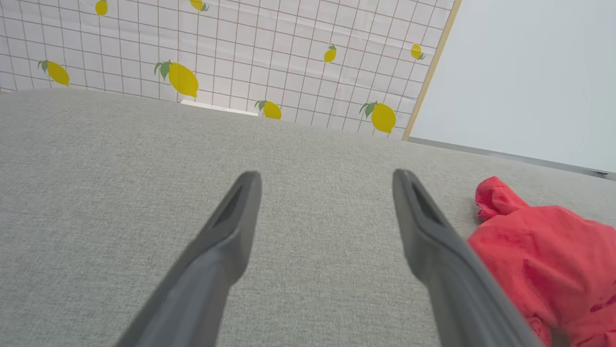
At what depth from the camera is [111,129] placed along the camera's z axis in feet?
1.170

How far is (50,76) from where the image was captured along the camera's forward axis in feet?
2.935

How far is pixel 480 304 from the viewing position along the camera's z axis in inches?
2.51

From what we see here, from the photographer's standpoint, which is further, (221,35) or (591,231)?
(221,35)

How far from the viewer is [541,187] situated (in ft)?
1.486

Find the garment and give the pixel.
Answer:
(565, 272)

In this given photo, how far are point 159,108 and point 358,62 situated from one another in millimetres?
622

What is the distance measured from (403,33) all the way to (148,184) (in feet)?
2.610

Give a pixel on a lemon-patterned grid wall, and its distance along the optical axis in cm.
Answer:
(206, 27), 84.2 cm

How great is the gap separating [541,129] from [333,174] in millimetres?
1213

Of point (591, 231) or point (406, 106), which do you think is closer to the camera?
point (591, 231)

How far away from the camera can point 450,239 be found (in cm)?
7.8

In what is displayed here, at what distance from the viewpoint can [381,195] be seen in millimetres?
345

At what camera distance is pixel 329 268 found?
253 millimetres

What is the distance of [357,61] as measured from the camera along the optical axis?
2.962 ft

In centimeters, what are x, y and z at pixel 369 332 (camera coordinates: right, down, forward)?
(4.0, 10.3, 22.0)

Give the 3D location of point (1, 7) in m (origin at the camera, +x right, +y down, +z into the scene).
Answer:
(-0.773, -0.416, 0.789)

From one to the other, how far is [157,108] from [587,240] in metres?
0.462

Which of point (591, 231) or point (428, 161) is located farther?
point (428, 161)
